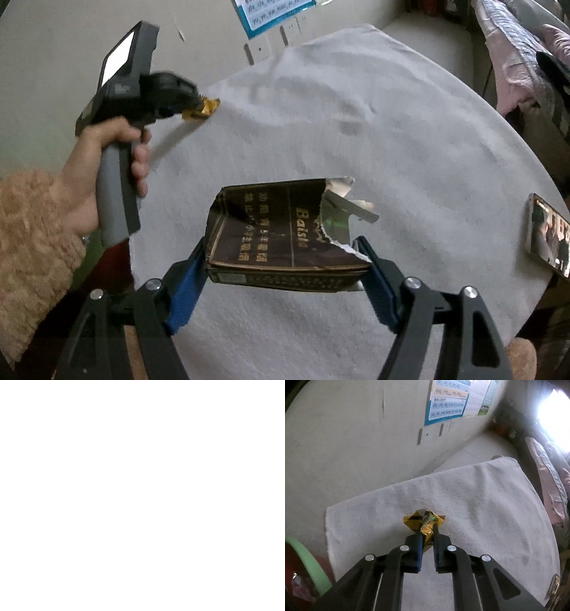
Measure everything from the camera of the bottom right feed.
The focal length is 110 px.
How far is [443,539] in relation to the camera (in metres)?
0.090

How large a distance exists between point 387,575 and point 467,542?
125 millimetres

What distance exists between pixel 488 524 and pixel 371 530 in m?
0.176

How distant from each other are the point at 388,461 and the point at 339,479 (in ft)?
0.657

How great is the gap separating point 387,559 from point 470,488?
17.5 cm

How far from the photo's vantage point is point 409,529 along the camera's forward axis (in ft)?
0.464

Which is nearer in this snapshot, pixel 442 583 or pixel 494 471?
pixel 442 583

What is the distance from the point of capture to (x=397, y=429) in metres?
0.321

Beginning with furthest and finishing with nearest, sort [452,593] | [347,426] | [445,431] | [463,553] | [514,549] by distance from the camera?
[445,431] > [347,426] > [514,549] > [452,593] > [463,553]

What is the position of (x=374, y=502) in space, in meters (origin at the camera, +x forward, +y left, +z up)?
(0.152, 0.079, -0.010)

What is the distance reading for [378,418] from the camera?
23.6cm

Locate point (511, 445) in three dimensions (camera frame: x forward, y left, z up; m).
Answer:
(1.494, -1.569, 0.947)

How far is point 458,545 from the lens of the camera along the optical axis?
138 millimetres

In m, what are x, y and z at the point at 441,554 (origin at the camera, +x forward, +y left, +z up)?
(0.072, -0.010, -0.043)

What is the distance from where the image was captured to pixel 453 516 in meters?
0.159

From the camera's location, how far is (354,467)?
28.2 cm

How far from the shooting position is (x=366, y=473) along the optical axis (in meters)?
0.337

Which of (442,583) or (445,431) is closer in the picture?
(442,583)

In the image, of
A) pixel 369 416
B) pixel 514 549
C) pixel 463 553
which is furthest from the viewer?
pixel 369 416

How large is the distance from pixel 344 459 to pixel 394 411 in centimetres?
20.3

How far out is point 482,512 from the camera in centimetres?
17.0

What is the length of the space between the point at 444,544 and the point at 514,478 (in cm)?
28.9

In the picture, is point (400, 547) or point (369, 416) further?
point (369, 416)
